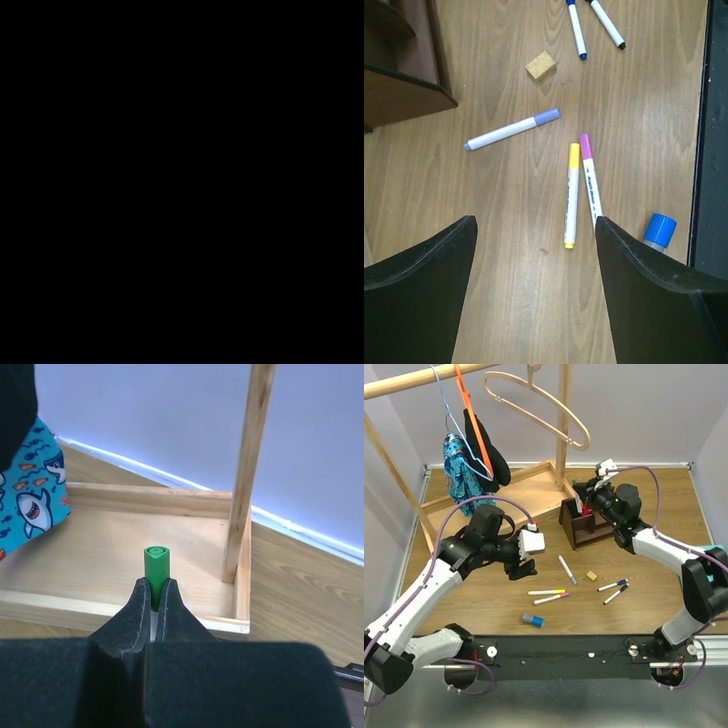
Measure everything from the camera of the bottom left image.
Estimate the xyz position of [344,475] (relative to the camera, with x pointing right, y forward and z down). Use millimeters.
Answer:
(218, 404, -95)

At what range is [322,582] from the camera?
41.8 centimetres

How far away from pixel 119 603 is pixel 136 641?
336 mm

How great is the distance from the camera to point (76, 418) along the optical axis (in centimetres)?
64.6

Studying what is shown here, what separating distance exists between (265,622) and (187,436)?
32.6cm

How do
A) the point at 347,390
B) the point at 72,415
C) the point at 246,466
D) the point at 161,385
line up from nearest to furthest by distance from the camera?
the point at 246,466 < the point at 347,390 < the point at 161,385 < the point at 72,415

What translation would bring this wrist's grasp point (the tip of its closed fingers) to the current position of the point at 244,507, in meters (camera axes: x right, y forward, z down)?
(0.076, 0.163, -0.060)

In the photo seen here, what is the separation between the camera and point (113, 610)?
1.112 feet

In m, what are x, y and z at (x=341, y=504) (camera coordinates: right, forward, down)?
(0.229, 0.434, -0.059)

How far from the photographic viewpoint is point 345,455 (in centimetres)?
38.7

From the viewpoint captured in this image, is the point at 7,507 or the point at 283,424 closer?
the point at 7,507

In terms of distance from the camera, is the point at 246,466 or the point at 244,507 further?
the point at 244,507

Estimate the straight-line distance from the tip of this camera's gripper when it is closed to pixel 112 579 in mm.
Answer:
292

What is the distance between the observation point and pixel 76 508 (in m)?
0.528

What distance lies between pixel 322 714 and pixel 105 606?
0.333m

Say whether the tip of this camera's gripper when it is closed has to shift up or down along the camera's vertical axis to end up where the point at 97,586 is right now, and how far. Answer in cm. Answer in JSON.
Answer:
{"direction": "down", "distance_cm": 3.7}

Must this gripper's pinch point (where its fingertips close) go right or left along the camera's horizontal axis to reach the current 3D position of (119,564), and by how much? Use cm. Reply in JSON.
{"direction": "left", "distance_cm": 8.2}

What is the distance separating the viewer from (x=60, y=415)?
668mm

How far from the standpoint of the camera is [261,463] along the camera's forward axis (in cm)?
46.3

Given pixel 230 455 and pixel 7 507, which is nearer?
pixel 7 507

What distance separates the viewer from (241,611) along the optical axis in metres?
0.334

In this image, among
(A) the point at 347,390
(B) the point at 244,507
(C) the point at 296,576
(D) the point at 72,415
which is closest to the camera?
(B) the point at 244,507

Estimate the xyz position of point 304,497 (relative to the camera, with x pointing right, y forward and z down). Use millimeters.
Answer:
(186, 459, -75)

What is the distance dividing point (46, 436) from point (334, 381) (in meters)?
0.359

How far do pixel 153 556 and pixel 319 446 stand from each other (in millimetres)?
362

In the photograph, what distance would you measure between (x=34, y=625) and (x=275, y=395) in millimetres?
436

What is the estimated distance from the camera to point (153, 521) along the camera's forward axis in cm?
50.2
